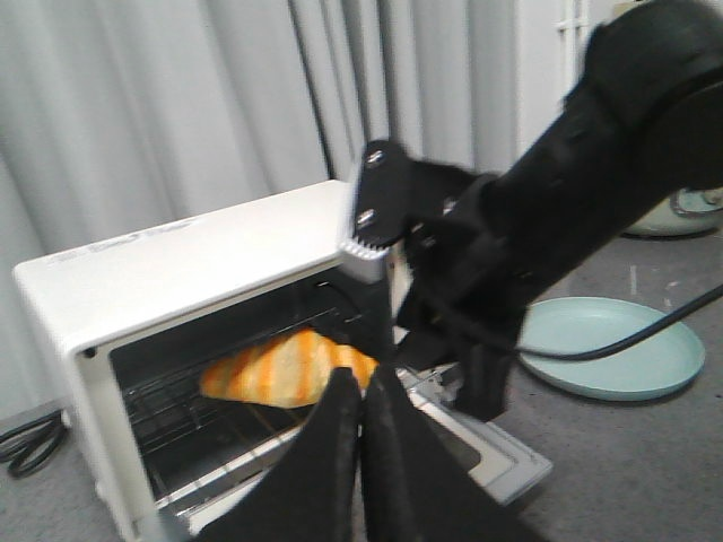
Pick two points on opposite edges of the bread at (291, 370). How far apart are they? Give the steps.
True size ~ 13.4 cm
Edges: (208, 396), (357, 351)
Size in pixels = sqrt((357 - 208)**2 + (396 - 351)**2) = 156 px
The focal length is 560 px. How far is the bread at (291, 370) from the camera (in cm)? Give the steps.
Depth = focal length * true size / size in pixels = 560 * 13.4 / 156 = 48.1 cm
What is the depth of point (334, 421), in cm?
8.7
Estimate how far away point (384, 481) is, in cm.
7.3
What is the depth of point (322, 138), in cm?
81.3
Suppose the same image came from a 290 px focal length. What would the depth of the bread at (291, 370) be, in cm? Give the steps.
Depth = focal length * true size / size in pixels = 290 * 13.4 / 156 = 24.9 cm
